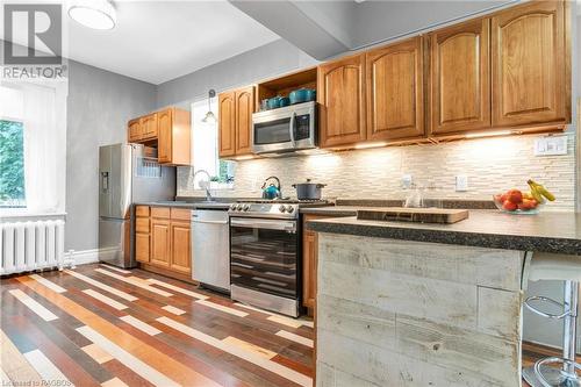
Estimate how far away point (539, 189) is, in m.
1.90
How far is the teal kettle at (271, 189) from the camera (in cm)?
335.2
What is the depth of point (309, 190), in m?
3.04
